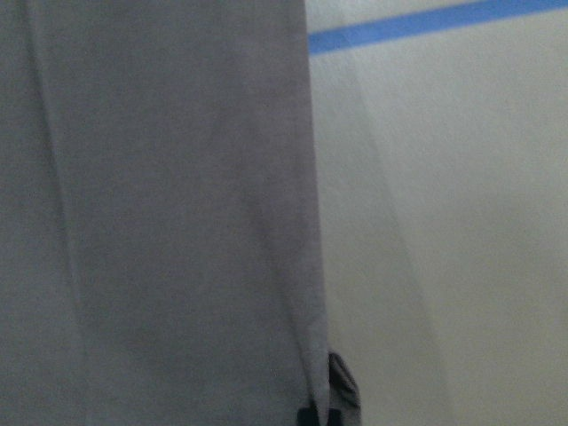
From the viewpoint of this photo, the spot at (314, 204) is 177mm away.
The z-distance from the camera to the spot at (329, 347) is 175mm.
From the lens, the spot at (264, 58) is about 177mm away.
